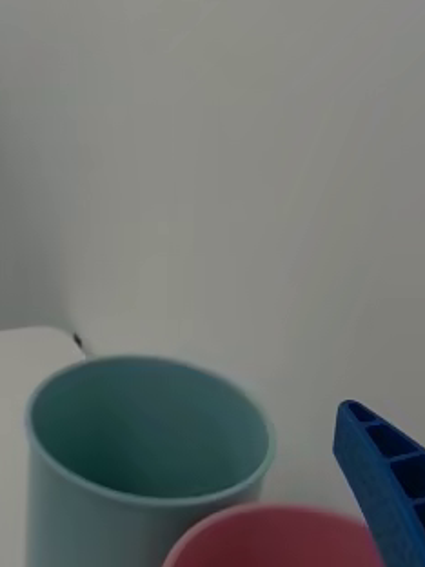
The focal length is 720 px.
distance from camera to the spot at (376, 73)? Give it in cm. 52.9cm
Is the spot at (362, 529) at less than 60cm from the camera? yes
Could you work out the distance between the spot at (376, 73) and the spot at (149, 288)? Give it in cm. 39.6cm
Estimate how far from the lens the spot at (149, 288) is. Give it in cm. 83.6cm
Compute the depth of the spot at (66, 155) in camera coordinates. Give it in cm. 100.9cm
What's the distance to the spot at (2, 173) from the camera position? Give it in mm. 1264mm
